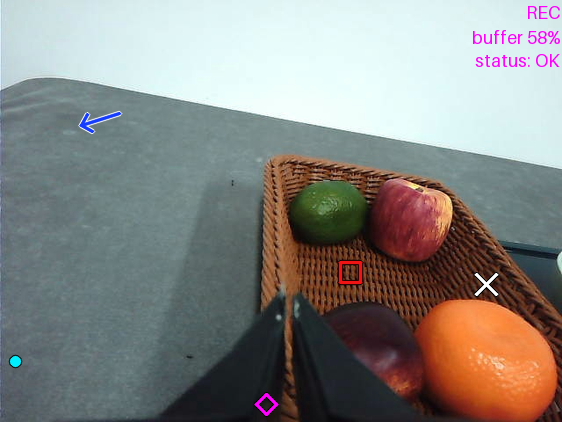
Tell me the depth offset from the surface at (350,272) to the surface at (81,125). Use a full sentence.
How much farther the surface at (81,125) is than the surface at (350,272) from the camera: 0.182 metres.

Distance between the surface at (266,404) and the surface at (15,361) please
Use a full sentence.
From the surface at (266,404) to the surface at (15,361) it is 0.216 metres.

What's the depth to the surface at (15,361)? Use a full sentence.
The distance from the camera to the surface at (15,361) is 0.228 metres.

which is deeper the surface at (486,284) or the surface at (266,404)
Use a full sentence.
When the surface at (486,284) and the surface at (266,404) are compared by camera distance, the farther is the surface at (486,284).

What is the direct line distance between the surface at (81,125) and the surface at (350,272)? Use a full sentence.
Taking depth into account, the surface at (81,125) and the surface at (350,272) are 0.410 metres apart.

